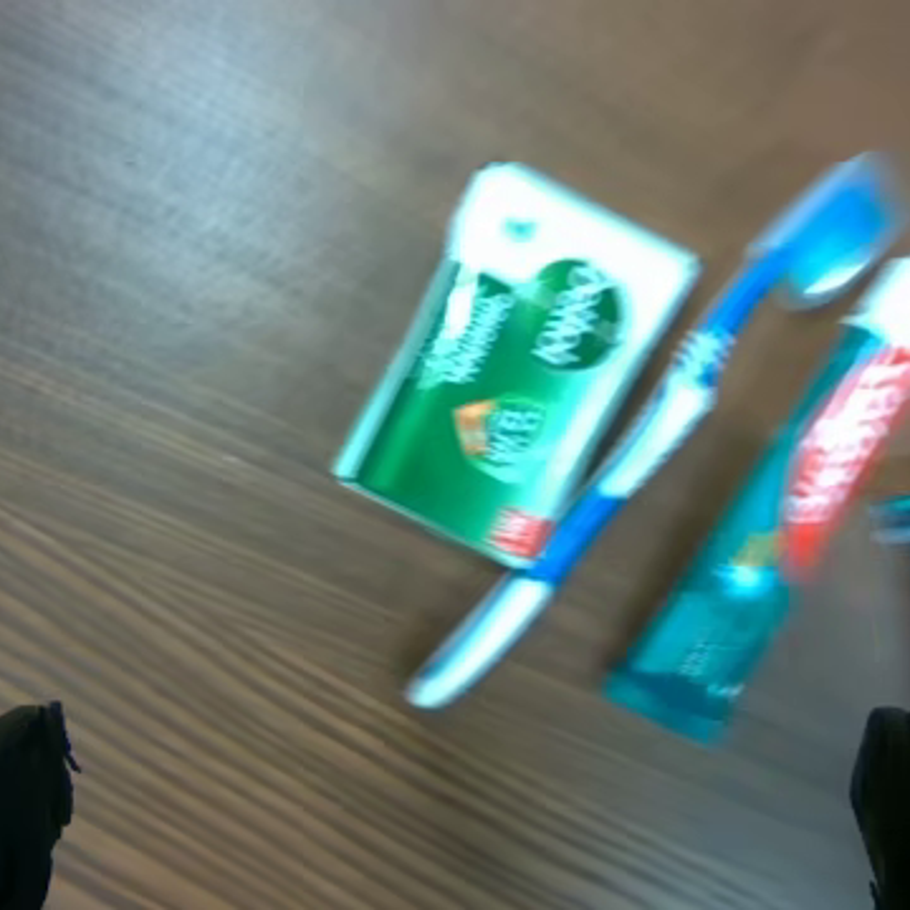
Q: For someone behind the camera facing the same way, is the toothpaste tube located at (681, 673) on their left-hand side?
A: no
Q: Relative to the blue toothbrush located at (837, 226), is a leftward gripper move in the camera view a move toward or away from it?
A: away from
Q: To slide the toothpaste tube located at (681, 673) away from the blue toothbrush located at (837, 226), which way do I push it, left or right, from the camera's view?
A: left
